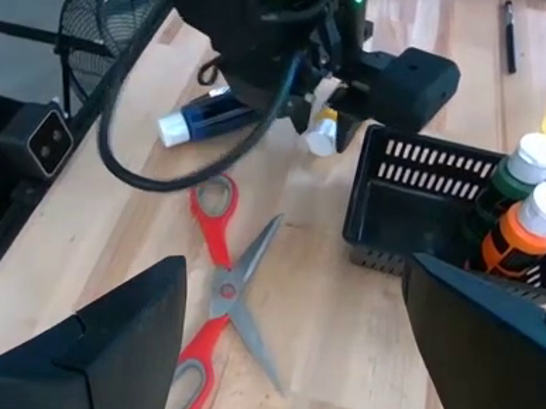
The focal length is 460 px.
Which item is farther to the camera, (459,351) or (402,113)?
(402,113)

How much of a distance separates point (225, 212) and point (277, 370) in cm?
12.7

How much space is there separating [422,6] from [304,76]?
360 millimetres

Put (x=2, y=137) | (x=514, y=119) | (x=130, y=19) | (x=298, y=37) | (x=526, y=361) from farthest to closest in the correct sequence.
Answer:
(x=130, y=19)
(x=514, y=119)
(x=2, y=137)
(x=298, y=37)
(x=526, y=361)

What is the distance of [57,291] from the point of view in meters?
0.324

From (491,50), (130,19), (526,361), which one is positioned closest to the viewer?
(526,361)

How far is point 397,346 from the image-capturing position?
31.8 centimetres

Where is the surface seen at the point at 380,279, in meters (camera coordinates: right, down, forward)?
(0.080, 0.056, 0.345)

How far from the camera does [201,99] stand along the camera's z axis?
1.416ft

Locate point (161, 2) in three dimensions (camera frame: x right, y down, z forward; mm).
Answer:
(-130, -237, 532)

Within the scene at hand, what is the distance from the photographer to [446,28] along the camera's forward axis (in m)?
0.530

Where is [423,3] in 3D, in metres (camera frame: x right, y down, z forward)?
(0.182, -0.243, 0.557)

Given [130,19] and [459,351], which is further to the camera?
[130,19]

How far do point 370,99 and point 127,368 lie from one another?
0.261 meters

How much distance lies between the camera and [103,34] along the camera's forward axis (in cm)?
119.5

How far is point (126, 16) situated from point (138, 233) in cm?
97.7

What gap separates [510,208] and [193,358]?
0.743 ft

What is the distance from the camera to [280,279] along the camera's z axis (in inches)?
13.40

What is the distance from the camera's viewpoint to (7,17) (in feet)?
6.106

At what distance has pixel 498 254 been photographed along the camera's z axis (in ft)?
1.003

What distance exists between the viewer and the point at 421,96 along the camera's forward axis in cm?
27.8

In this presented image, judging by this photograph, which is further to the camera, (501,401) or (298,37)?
(298,37)

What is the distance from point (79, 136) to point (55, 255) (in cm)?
11.8
